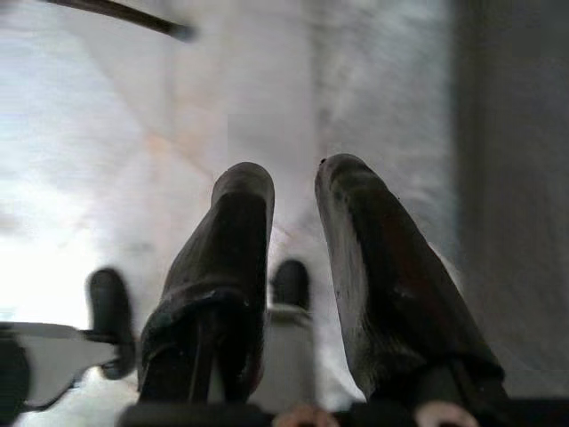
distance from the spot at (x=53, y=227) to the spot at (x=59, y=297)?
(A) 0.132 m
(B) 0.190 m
A

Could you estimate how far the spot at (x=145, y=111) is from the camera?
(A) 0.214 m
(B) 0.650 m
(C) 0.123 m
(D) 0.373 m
B

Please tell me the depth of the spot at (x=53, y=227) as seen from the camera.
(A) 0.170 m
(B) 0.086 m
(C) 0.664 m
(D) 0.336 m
C

